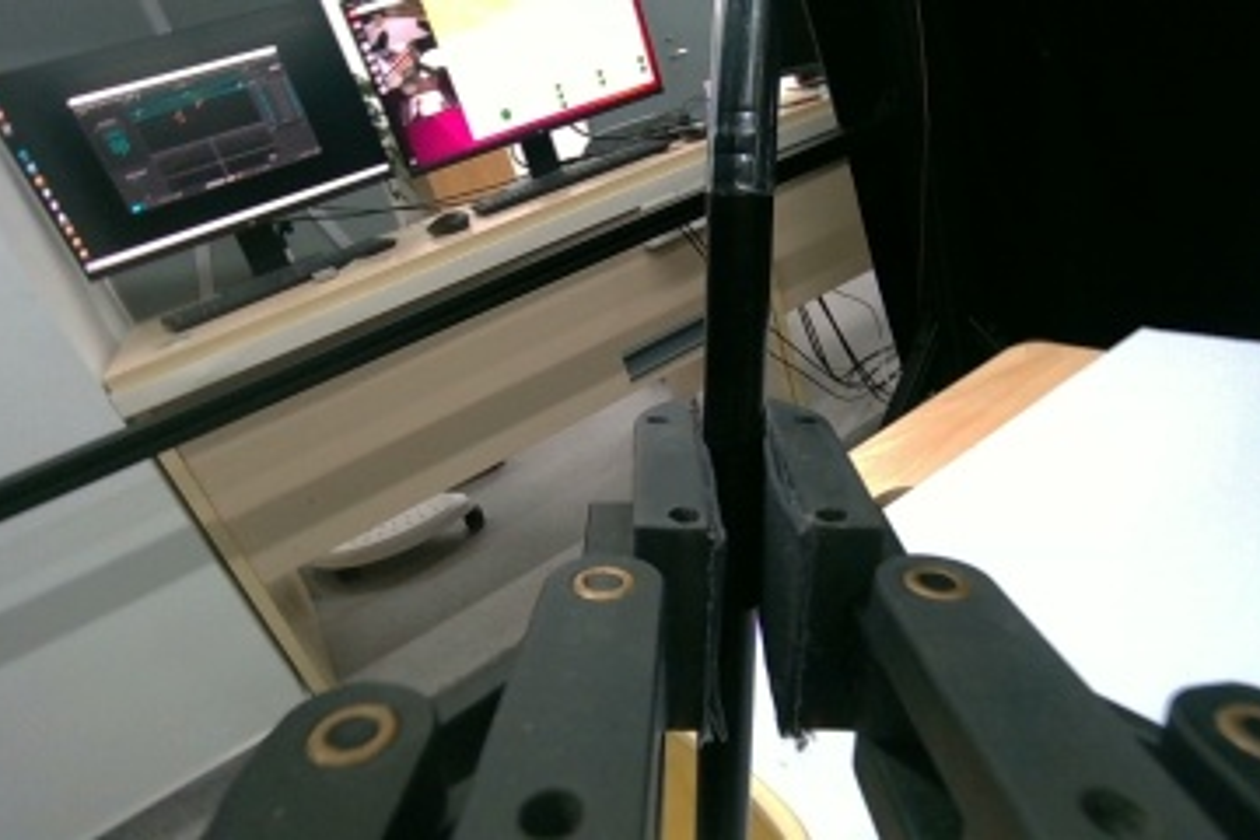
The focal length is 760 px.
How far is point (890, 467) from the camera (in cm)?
55.0
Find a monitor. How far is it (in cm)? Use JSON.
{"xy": [495, 71], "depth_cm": 164.8}
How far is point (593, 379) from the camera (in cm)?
157.1
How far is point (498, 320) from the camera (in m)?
1.425
